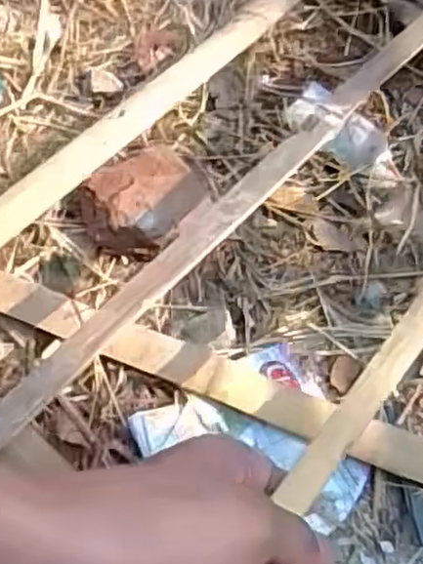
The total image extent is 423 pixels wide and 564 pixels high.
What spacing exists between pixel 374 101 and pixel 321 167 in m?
0.07

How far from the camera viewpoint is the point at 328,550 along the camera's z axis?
442 mm

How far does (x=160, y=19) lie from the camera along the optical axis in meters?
0.54

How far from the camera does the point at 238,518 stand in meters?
0.23

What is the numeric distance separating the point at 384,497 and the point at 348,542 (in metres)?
0.04

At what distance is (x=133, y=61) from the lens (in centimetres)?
53.0

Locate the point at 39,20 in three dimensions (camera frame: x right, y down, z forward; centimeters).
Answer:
(-13.9, -21.2, 54.3)

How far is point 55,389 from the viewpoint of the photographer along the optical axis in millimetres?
351

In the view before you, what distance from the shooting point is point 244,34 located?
1.535 feet

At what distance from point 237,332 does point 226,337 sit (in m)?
0.02

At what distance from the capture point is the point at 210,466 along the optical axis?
24.8 cm

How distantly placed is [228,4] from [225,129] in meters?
0.11

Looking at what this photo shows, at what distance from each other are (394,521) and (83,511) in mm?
287

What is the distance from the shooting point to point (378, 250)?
48.5 cm

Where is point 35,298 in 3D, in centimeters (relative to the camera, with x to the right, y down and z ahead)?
(-11.7, 1.0, 45.9)

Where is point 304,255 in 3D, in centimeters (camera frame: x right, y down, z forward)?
(6.7, -2.0, 48.6)

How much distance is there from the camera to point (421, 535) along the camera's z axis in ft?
1.45
